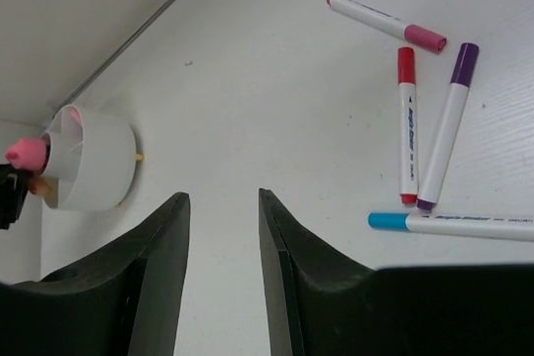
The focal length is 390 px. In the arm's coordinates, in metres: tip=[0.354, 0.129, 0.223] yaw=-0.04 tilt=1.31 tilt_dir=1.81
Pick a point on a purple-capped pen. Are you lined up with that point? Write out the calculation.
Purple-capped pen: at (464, 70)
Where the gripper would land, going straight down: (426, 233)
Offset right in the picture: about 0.047 m
Offset up in the picture: about 0.108 m
Picture right, in the arm's axes = (cos(yaw), sin(yaw)) = (cos(-0.04), sin(-0.04)) = (0.999, -0.040)
Picture up, in the arm's axes = (-sin(yaw), cos(yaw)) = (0.040, 0.999)
Move = offset right * picture right + offset up * picture up = 0.047 * (0.999, -0.040) + 0.108 * (0.040, 0.999) = (0.051, 0.106) m
Goal = tip + move = (0.354, 0.129) + (0.051, 0.106) = (0.405, 0.235) m
Length of the move = sqrt(0.051^2 + 0.106^2) = 0.118 m
Lined up (within 0.02 m)? 0.118 >= 0.02, so no
